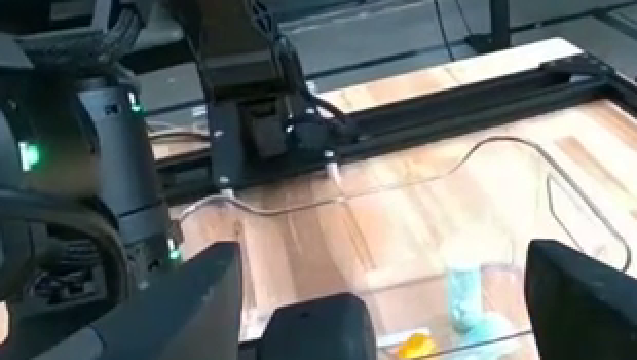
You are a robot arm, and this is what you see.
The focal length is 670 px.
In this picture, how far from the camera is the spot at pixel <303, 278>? About 54.3 cm
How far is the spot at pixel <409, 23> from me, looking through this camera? About 347.2 cm
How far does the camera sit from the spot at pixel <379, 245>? About 56.3 cm
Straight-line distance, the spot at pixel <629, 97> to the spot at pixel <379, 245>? About 33.2 cm
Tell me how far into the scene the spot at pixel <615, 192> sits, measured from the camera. About 57.0 cm
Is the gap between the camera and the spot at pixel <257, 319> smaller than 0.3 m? No
